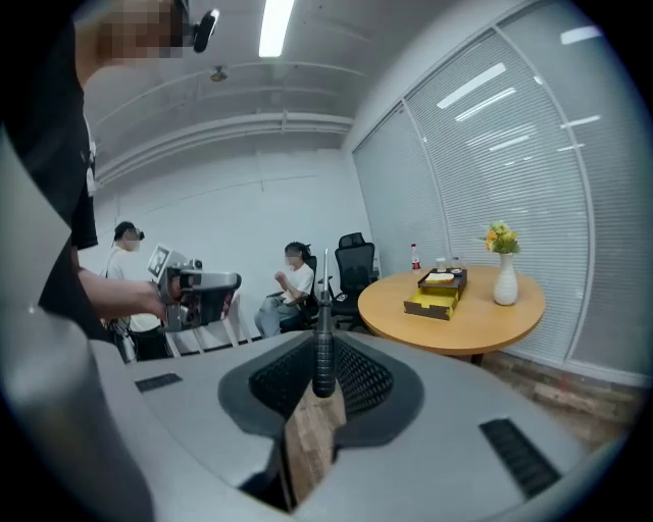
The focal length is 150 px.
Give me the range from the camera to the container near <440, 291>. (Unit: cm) Approximately 63.5cm
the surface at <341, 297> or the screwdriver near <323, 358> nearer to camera The screwdriver near <323, 358>
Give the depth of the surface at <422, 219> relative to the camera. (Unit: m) Approximately 1.347m
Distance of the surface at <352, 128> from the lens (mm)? Approximately 1866mm
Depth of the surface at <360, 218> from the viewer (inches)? Approximately 86.7in
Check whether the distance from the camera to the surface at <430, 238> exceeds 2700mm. No
